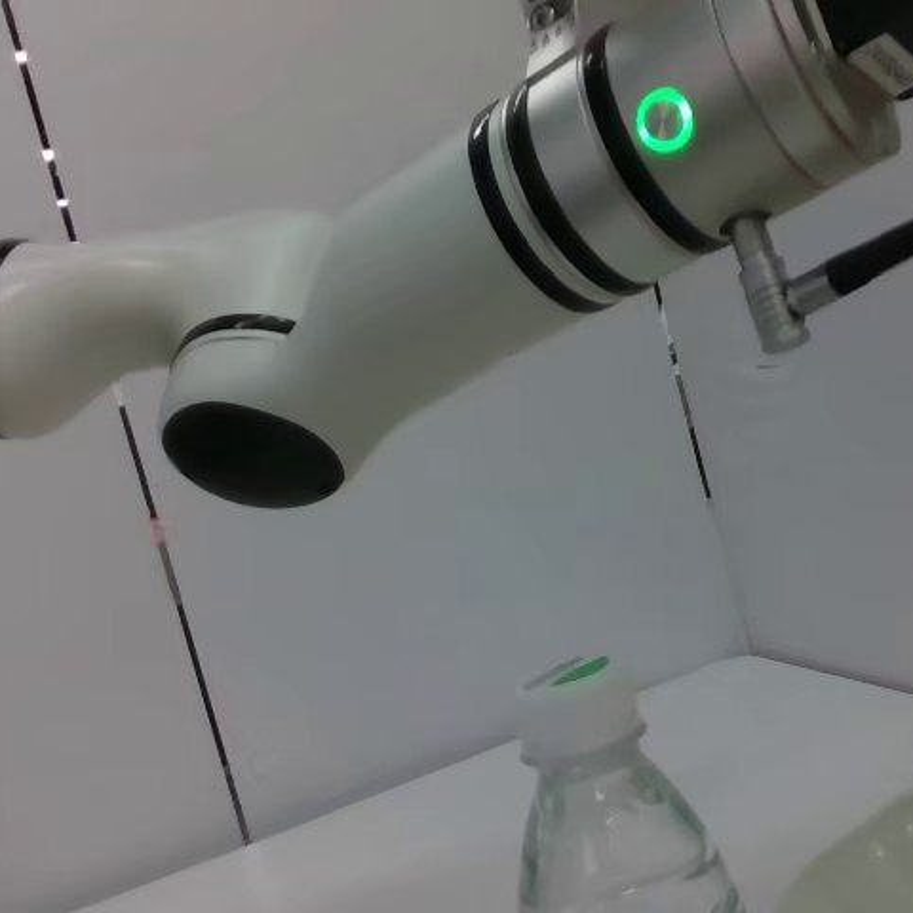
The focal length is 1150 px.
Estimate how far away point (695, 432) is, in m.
0.933
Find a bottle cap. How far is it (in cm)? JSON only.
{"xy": [579, 708], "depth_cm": 27.9}
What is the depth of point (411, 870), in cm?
67.5
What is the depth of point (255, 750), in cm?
80.8
